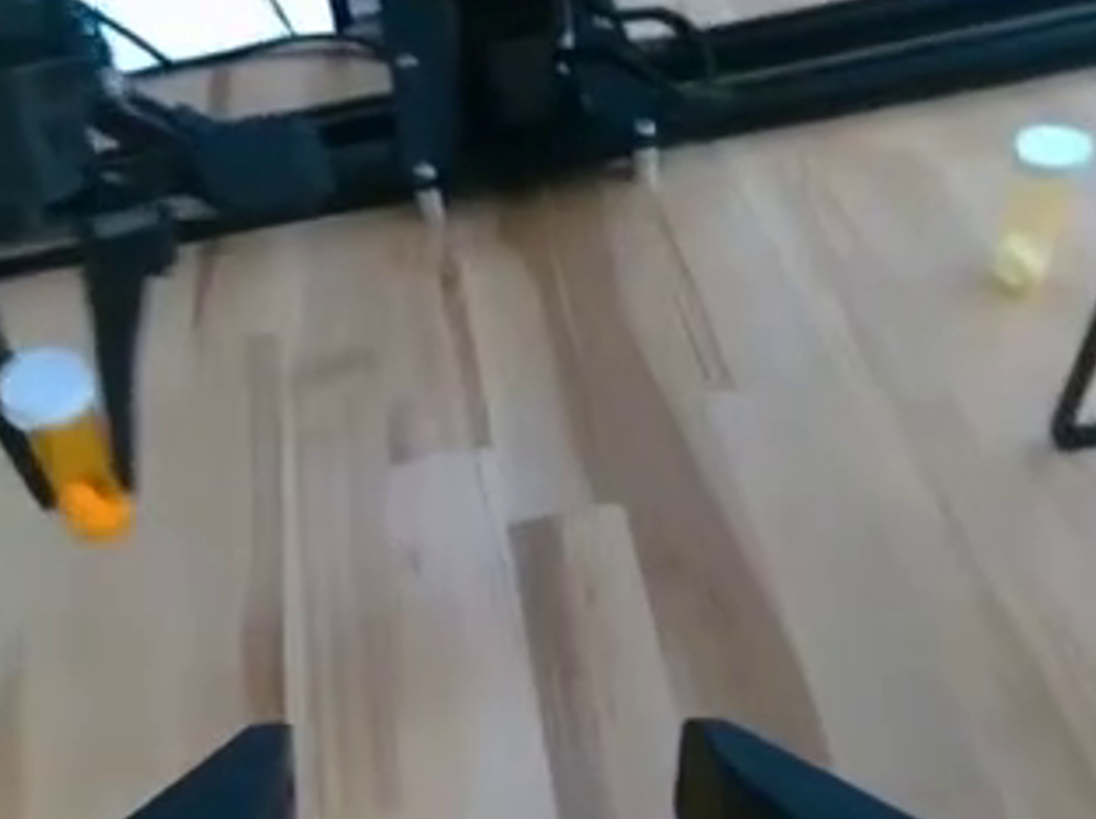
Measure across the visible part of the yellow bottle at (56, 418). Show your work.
True size: about 6.2 cm
Edge pixels: (34, 351), (98, 540)
Apparent size = sqrt((98 - 34)^2 + (540 - 351)^2) = 200 px
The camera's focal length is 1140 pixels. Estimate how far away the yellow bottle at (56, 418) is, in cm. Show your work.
Distance from the camera = focal length * true size / apparent size = 1140 * 6.2 / 200 = 35.3 cm
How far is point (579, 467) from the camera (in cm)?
44.2
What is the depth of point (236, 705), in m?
0.403
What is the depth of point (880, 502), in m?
0.407
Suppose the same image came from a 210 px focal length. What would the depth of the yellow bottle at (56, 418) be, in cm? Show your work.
Distance from the camera = focal length * true size / apparent size = 210 * 6.2 / 200 = 6.5 cm
